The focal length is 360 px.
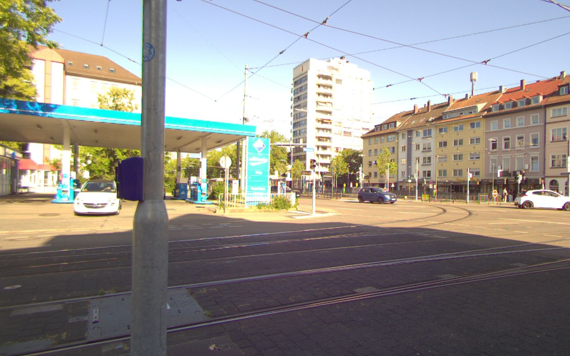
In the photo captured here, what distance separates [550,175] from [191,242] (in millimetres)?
60568

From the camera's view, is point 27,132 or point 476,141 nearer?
point 27,132

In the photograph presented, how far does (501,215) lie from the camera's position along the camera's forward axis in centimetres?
1646

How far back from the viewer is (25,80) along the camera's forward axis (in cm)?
5696

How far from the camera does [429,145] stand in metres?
71.9

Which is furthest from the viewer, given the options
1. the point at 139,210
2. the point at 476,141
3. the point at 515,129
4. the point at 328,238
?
the point at 476,141

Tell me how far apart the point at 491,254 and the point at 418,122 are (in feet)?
240

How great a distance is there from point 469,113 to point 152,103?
71.6 meters

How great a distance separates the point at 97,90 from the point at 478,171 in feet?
205

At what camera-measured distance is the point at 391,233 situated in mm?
10075

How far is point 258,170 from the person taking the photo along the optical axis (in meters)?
20.1

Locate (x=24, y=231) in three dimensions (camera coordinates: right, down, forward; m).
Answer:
(-7.78, 1.56, 11.19)

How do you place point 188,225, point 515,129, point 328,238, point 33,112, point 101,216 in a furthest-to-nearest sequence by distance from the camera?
point 515,129, point 33,112, point 101,216, point 188,225, point 328,238

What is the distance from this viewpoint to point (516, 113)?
56.5 metres

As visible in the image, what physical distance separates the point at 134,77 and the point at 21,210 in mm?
17810

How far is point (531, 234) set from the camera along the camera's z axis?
32.7 feet

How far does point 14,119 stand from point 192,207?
39.4 feet

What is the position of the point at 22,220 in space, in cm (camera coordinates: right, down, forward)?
(-949, 147, 1354)

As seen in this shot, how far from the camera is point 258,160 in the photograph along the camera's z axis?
65.8 ft

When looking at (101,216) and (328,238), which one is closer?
(328,238)

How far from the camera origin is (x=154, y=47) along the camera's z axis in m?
1.79

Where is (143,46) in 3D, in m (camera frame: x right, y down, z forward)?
(-0.63, -0.56, 1.64)
